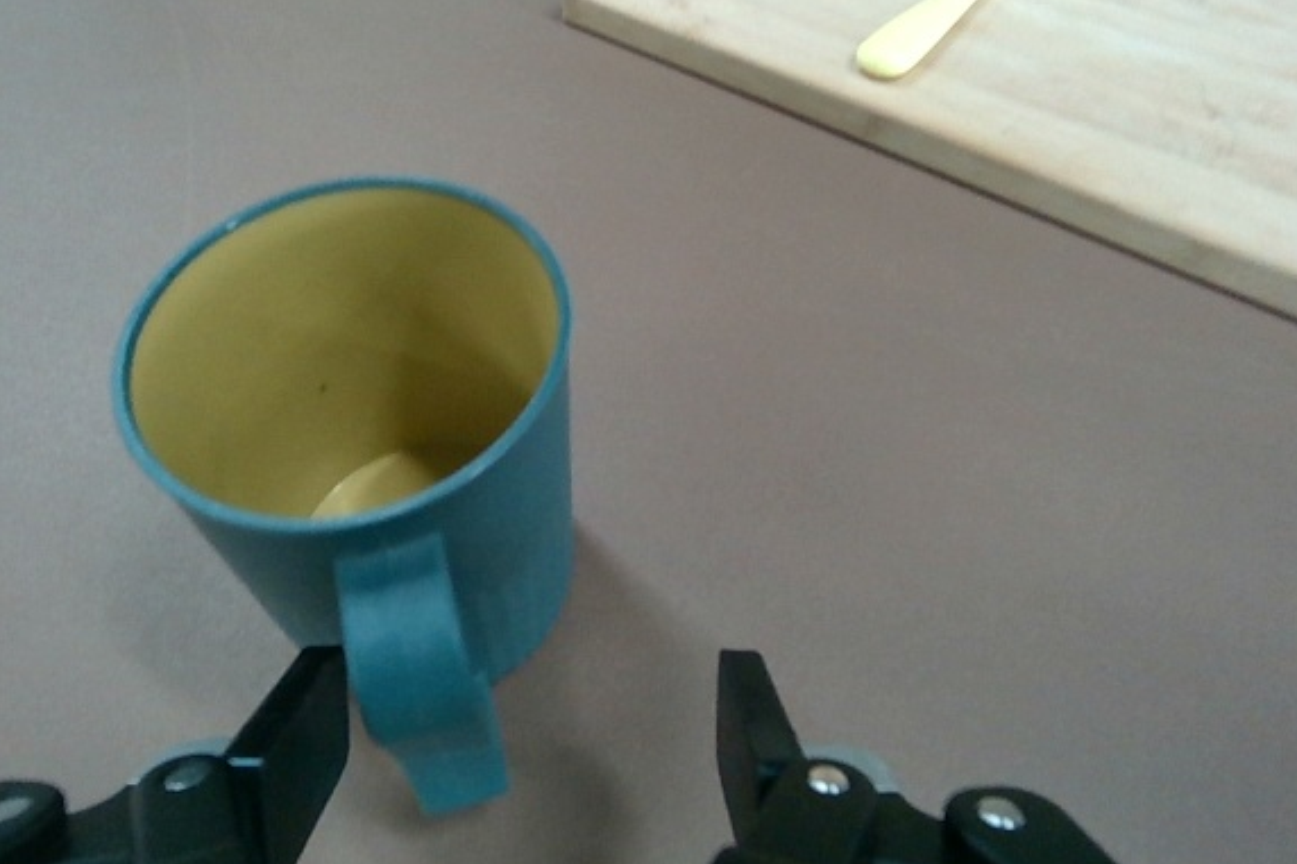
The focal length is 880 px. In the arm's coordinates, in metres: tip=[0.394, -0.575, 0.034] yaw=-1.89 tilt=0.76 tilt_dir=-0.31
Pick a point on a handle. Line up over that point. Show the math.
Handle: at (420, 706)
Spot straight below the gripper: (544, 782)
Gap right in the picture: about -0.014 m
Gap up in the picture: about -0.008 m (measured in the arm's xy plane; from this camera angle, the point appears above the landing spot)
Picture right, in the arm's axes = (cos(yaw), sin(yaw)) = (cos(-1.89), sin(-1.89)) = (-0.314, -0.949)
Picture up, in the arm's axes = (-sin(yaw), cos(yaw)) = (0.949, -0.314)
Move = gap right * picture right + gap up * picture up = -0.014 * (-0.314, -0.949) + (-0.008) * (0.949, -0.314) = (-0.003, 0.016) m
Target = tip + move = (0.394, -0.575) + (-0.003, 0.016) = (0.391, -0.559) m
Distance to move = sqrt((-0.003)^2 + 0.016^2) = 0.016 m
Lined up before the move (within 0.02 m)? 0.016 < 0.02, so yes
